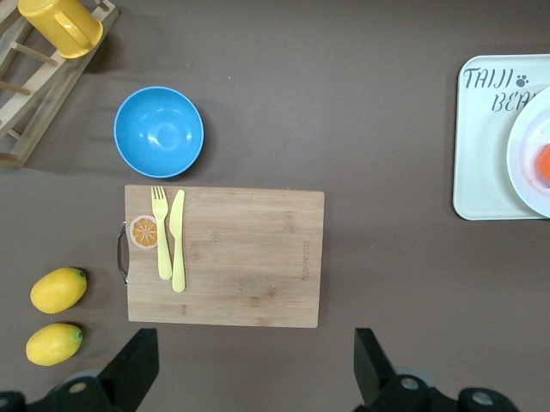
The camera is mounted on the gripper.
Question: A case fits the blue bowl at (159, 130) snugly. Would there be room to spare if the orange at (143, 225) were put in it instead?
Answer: yes

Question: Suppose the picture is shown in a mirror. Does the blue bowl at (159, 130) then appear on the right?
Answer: yes

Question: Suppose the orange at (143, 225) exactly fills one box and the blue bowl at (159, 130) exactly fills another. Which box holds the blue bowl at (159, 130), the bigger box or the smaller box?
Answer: the bigger box

